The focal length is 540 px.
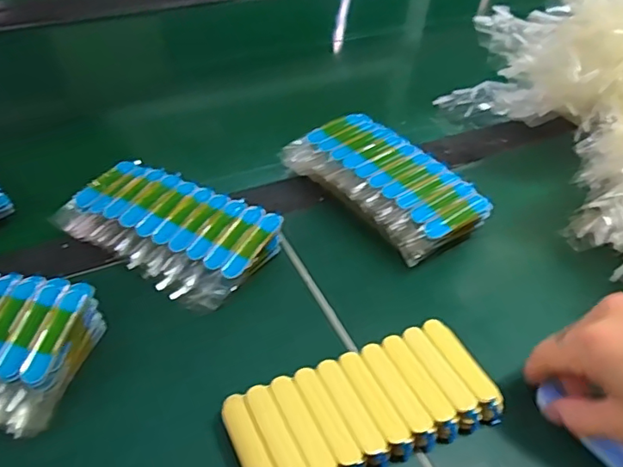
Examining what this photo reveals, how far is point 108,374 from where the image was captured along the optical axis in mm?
348

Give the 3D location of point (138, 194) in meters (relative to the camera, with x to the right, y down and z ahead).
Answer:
(-0.134, -0.029, 0.419)

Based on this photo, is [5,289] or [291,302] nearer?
[5,289]

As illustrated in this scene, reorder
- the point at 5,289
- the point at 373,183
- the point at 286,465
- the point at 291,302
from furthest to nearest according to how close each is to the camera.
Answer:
the point at 373,183
the point at 291,302
the point at 5,289
the point at 286,465

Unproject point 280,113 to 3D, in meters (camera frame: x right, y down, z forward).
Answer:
(-0.118, -0.437, 2.021)

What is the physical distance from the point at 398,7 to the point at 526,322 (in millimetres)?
1535

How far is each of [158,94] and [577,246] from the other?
1.701 m

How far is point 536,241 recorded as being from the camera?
0.453 metres

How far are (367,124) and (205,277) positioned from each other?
21.0 centimetres

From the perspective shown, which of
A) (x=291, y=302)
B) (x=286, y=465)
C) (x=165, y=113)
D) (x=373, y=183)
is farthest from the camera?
(x=165, y=113)

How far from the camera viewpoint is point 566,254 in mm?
441

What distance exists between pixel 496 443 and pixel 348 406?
95 mm

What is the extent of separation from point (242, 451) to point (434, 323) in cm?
14.6

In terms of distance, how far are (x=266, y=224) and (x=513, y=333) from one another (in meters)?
0.193

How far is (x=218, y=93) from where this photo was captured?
6.433 feet

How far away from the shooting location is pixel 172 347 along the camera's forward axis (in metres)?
0.354

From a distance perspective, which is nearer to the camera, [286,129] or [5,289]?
[5,289]

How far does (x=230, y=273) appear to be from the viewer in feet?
1.212

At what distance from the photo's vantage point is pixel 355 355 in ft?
1.084

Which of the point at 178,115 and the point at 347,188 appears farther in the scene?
the point at 178,115

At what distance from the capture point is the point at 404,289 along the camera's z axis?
0.401m

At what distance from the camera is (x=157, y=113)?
192.1cm

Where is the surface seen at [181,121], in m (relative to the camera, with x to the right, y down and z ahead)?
(-0.468, -0.398, 1.969)
